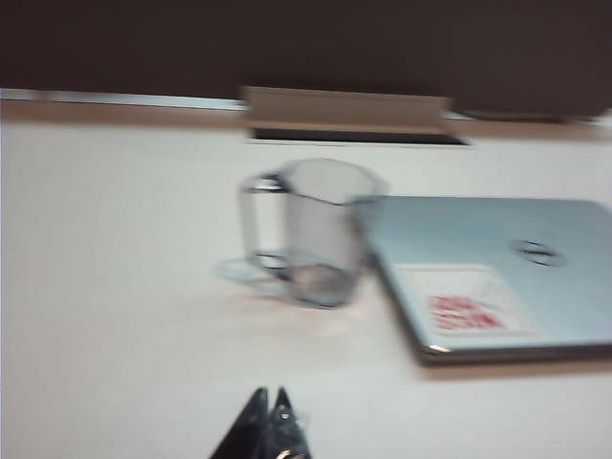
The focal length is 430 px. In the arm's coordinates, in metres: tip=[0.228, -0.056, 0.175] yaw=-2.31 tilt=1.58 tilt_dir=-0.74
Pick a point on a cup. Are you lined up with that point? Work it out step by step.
Cup: at (311, 234)
Spot straight below the gripper: below the image
Gap right in the image ≈ 0.011 m
Gap up in the image ≈ 0.213 m
Image right, in the arm's axes = (cos(yaw), sin(yaw)) = (cos(-2.31), sin(-2.31)) = (-0.674, -0.739)
Image up, in the arm's axes = (-sin(yaw), cos(yaw)) = (0.739, -0.674)
Move = gap right * image right + gap up * image up = 0.011 * (-0.674, -0.739) + 0.213 * (0.739, -0.674) = (0.150, -0.152) m
Goal = tip + move = (0.228, -0.056) + (0.150, -0.152) = (0.378, -0.208) m
Distance to move = sqrt(0.150^2 + (-0.152)^2) = 0.214 m
Lined up (within 0.02 m)? 0.214 >= 0.02, so no
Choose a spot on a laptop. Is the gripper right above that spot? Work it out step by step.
Laptop: at (497, 273)
Spot straight below the gripper: below the image
Gap right in the image ≈ 0.181 m
Gap up in the image ≈ 0.263 m
Image right, in the arm's axes = (cos(yaw), sin(yaw)) = (cos(-2.31), sin(-2.31)) = (-0.674, -0.739)
Image up, in the arm's axes = (-sin(yaw), cos(yaw)) = (0.739, -0.674)
Move = gap right * image right + gap up * image up = 0.181 * (-0.674, -0.739) + 0.263 * (0.739, -0.674) = (0.072, -0.311) m
Goal = tip + move = (0.228, -0.056) + (0.072, -0.311) = (0.300, -0.367) m
Distance to move = sqrt(0.072^2 + (-0.311)^2) = 0.319 m
Lined up (within 0.02 m)? 0.319 >= 0.02, so no
